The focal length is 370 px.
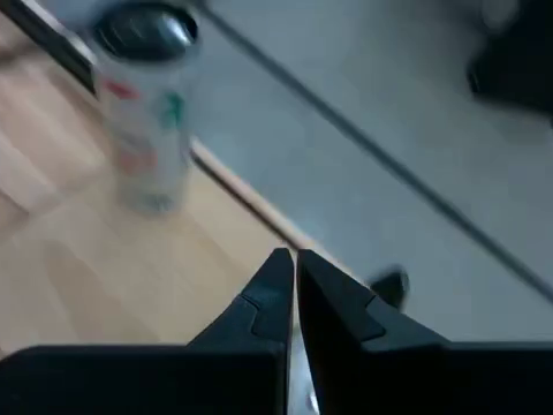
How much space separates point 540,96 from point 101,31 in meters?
2.375

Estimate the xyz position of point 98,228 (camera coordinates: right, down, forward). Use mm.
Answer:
(-139, 17, 289)

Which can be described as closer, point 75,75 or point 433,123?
point 75,75

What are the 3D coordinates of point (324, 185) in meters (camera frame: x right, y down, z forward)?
(0.187, -0.089, 1.481)

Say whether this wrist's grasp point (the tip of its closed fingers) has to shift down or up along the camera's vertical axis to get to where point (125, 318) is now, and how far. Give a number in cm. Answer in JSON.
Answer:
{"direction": "down", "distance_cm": 6.1}

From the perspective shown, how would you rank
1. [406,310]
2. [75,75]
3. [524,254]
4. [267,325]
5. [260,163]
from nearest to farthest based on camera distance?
[267,325] < [75,75] < [406,310] < [260,163] < [524,254]

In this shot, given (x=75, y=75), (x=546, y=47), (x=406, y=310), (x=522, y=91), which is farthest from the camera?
(x=522, y=91)

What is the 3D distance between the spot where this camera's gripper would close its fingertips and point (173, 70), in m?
0.125

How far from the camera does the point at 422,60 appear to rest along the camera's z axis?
6.755 ft

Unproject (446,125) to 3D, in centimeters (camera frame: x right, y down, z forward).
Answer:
(83.8, -40.7, 185.7)

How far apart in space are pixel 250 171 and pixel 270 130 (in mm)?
226

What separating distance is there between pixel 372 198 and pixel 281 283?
1485 mm

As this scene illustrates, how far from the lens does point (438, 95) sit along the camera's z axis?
1.949 meters

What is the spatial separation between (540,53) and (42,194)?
2.149 m

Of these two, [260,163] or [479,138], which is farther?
[479,138]

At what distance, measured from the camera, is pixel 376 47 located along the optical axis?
200.4cm

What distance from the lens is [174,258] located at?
0.961ft

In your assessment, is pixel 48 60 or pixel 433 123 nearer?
pixel 48 60

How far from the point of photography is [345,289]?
3.08 inches

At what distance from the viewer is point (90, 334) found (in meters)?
0.252

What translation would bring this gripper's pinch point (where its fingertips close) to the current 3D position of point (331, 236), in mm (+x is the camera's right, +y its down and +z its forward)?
(191, 89, 1269)

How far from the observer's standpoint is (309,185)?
1462 millimetres

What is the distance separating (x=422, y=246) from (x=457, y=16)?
1.725 meters

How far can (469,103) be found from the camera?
1.986 meters

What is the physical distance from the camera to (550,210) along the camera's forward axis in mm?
1758

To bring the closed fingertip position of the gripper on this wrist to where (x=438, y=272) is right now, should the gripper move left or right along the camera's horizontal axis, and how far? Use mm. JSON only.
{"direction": "right", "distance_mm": 606}
